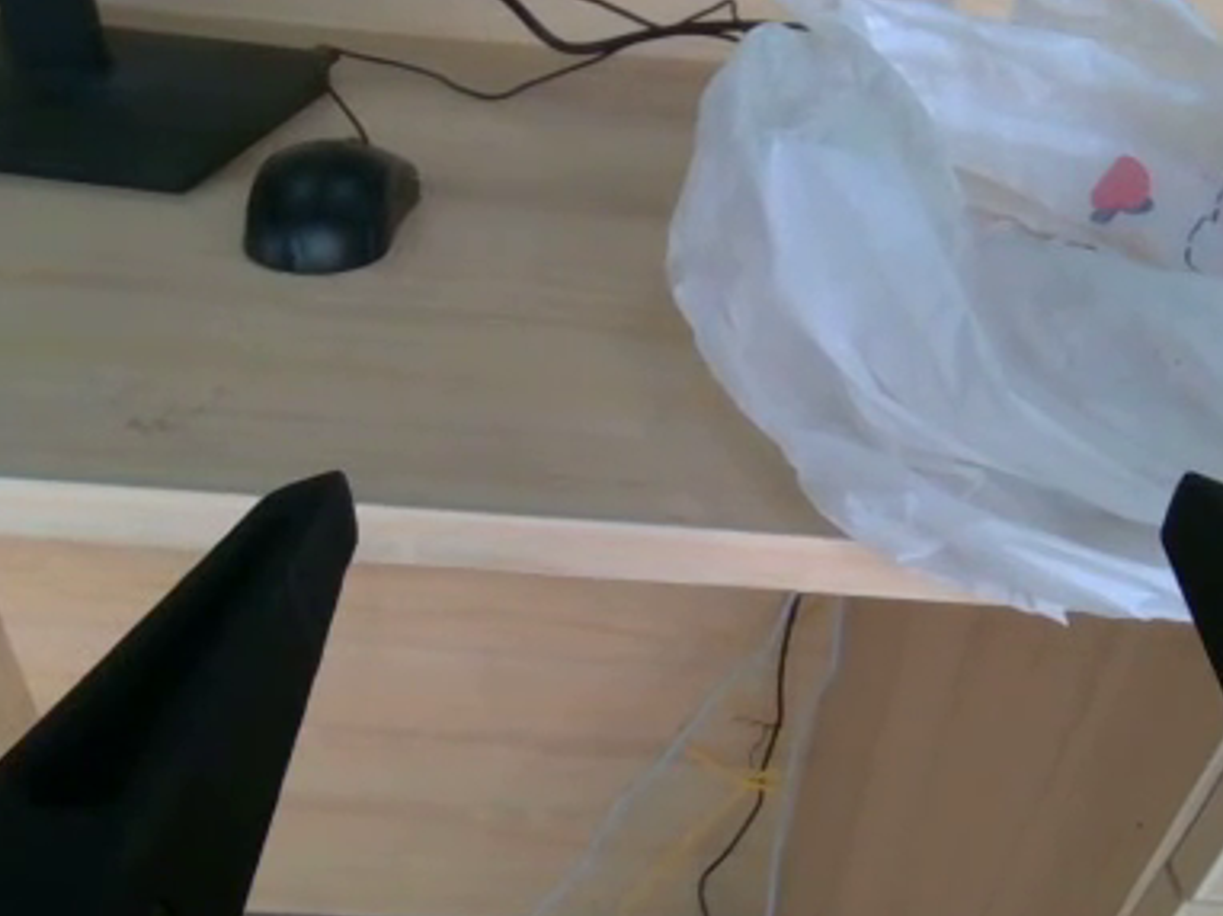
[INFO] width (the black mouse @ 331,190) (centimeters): 5.7
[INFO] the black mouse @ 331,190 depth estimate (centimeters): 36.3
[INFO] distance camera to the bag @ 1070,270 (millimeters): 204
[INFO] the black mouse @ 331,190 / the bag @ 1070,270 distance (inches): 10.4
